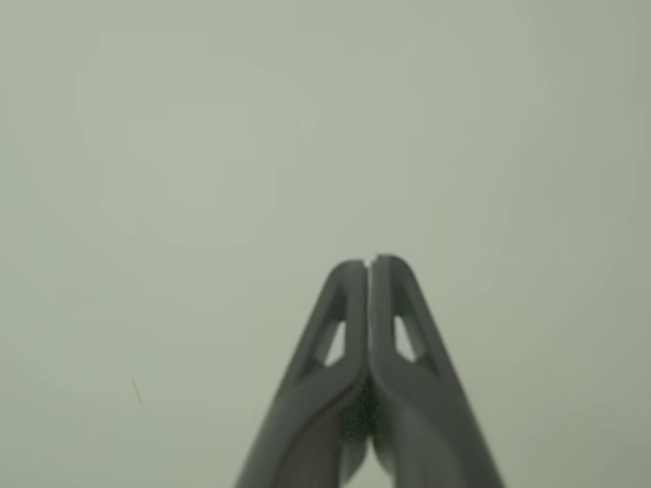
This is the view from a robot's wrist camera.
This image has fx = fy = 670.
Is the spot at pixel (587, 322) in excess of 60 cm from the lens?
Yes
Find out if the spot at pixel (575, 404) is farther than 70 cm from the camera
Yes
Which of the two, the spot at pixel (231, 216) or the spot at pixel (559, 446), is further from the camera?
spot at pixel (559, 446)
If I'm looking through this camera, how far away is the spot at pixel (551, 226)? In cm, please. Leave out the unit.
78.6
